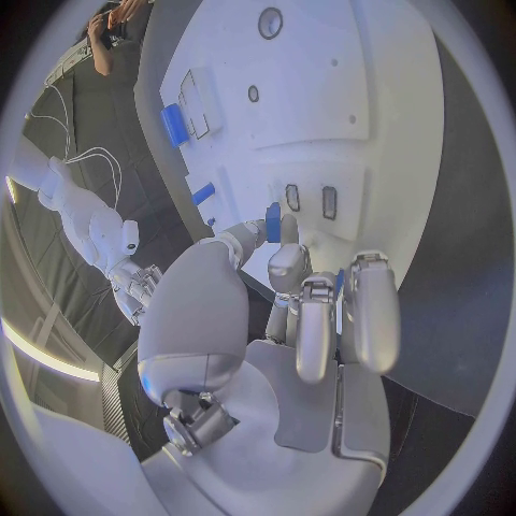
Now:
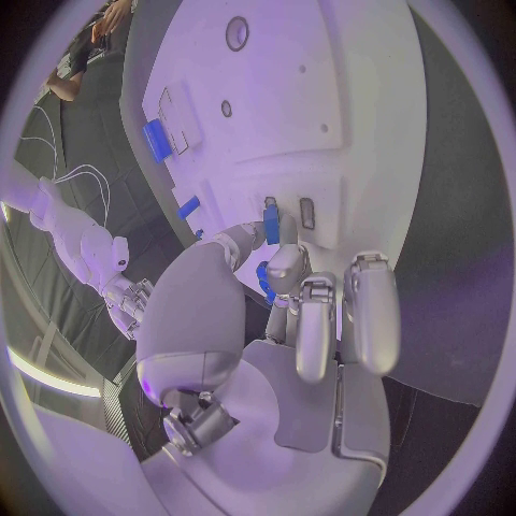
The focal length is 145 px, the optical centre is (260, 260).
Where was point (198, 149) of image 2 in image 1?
[217, 135]
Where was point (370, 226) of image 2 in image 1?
[390, 219]
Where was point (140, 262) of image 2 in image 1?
[149, 248]
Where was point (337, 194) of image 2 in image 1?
[360, 184]
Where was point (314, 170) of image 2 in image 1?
[339, 160]
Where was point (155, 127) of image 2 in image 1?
[173, 112]
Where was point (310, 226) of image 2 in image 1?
[331, 216]
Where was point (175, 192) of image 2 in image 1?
[189, 180]
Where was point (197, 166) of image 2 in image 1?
[215, 152]
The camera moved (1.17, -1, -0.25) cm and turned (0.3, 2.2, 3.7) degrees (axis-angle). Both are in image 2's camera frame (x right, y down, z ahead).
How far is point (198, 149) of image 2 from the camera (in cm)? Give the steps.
In image 1: (217, 135)
Lens distortion: too large to triangulate
Estimated depth ~ 16.3 cm
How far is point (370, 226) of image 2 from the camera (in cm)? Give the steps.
In image 1: (390, 219)
Lens distortion: too large to triangulate
Estimated depth ~ 8.9 cm
